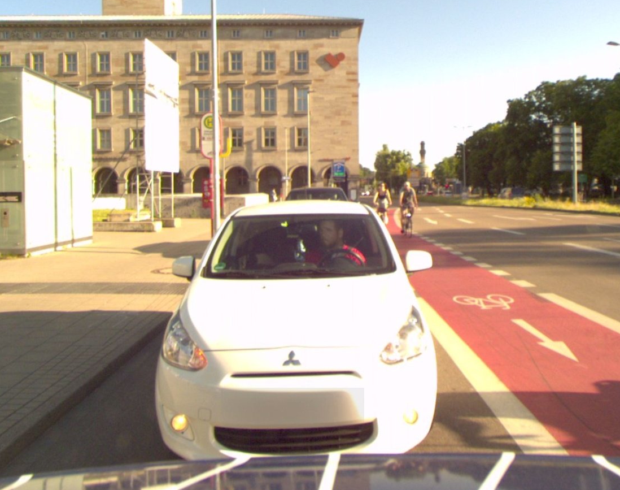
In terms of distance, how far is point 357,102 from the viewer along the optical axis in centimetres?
5455

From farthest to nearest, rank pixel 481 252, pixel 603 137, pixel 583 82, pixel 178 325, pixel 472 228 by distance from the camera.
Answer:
pixel 583 82 > pixel 603 137 > pixel 472 228 > pixel 481 252 > pixel 178 325

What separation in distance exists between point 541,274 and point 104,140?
55.7 metres

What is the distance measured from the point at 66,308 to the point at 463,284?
6.19m

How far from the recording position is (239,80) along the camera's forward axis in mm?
54533

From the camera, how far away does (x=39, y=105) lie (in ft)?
40.0

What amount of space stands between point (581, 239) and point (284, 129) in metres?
43.8

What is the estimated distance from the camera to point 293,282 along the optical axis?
4.20 meters

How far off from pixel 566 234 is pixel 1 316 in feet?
50.6

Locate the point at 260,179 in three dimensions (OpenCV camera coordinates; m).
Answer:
(-5.18, -7.30, 55.90)

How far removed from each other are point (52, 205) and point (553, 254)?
12.1m

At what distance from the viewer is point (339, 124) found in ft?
180

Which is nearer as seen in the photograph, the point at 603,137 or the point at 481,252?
the point at 481,252

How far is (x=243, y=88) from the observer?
181 ft

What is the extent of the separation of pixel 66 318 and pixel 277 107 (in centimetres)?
5071

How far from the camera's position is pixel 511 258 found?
37.9ft

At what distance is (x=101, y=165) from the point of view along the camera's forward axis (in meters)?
56.3

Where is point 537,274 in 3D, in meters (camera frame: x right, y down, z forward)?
(4.26, 0.53, 9.44)

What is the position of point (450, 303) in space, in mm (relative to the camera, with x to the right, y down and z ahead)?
(2068, 824, 7456)

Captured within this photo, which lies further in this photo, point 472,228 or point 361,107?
point 361,107

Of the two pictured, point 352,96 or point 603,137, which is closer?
point 352,96

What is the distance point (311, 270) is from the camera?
4619 millimetres

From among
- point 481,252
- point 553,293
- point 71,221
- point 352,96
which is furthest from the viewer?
point 352,96
